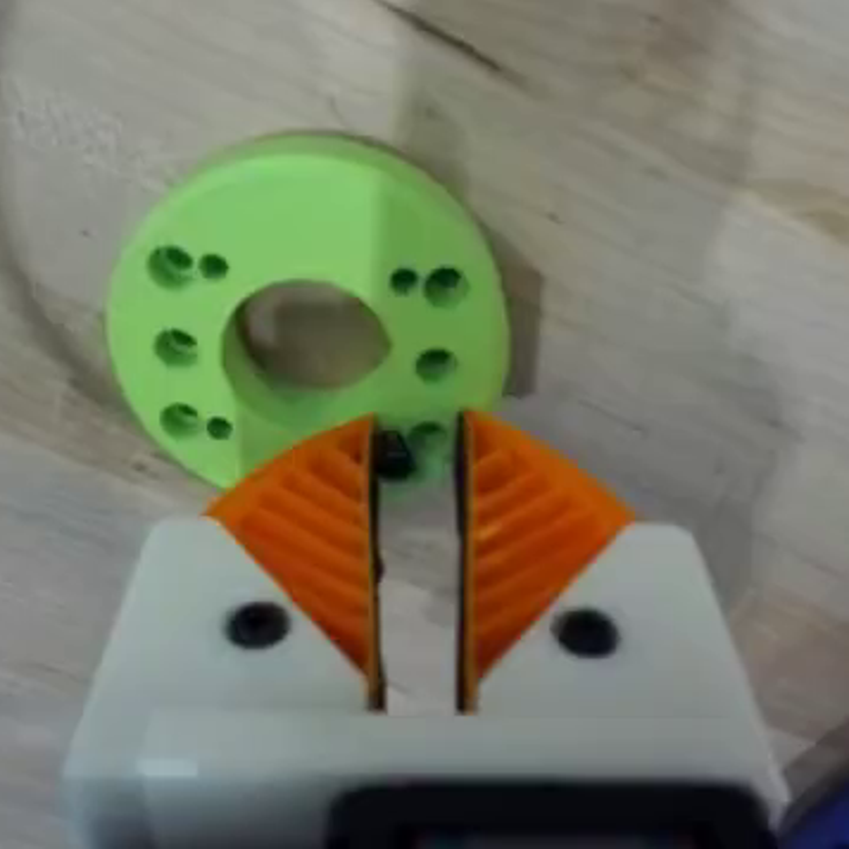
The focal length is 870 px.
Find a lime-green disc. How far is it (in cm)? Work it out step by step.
Pixel: (305, 208)
Edges: (107, 316), (502, 302)
Size in pixels = sqrt((502 - 107)^2 + (316 - 302)^2) = 395 px
True size: about 9.0 cm
Depth = focal length * true size / size in pixels = 870 * 9.0 / 395 = 19.8 cm
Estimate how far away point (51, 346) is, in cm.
21.5
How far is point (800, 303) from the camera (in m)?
0.205
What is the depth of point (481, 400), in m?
0.205
